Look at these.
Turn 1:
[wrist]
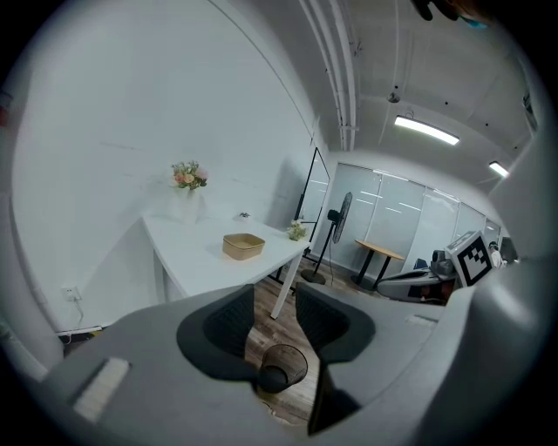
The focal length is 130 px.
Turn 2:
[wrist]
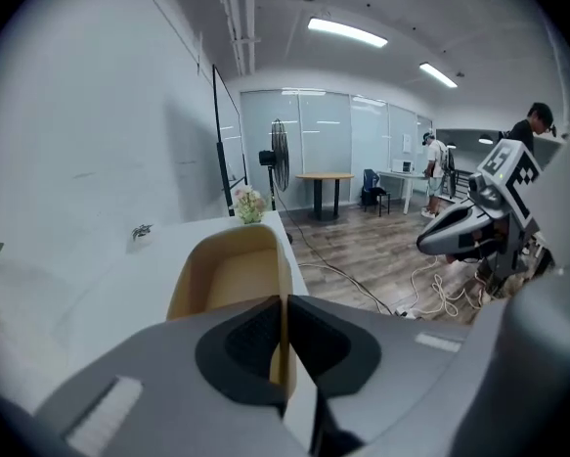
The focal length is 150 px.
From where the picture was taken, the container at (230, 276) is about 0.5 feet away.
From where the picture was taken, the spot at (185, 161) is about 2.9 feet away.
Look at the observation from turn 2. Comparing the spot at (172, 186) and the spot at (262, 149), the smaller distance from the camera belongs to the spot at (172, 186).
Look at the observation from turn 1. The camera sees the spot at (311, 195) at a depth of 5.4 feet.
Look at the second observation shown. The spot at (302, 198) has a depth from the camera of 10.1 feet.
